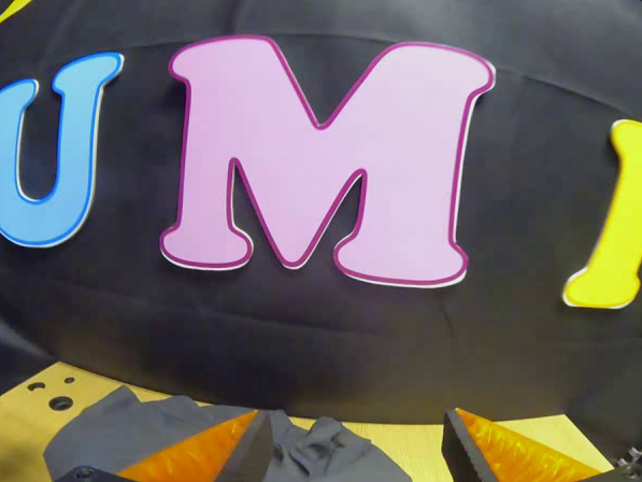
Q1. In terms of distance to the camera, which is greater: the spot at column 369, row 114 or the spot at column 396, row 399?
A1. The spot at column 396, row 399

Q2. Depth reading at the spot at column 625, row 282?
A2. 367 mm

Q3. In this picture, how far from the camera is the spot at column 261, row 119?
A3. 339 mm

Q4. How far off is the spot at column 369, row 114 from the spot at column 261, row 119?
A4. 111 mm

Q5. how far away is the spot at column 362, row 192 from the camera in this shot
A5. 357 mm

Q6. In this picture, how far from the camera is the spot at column 595, row 97?
A6. 303 mm

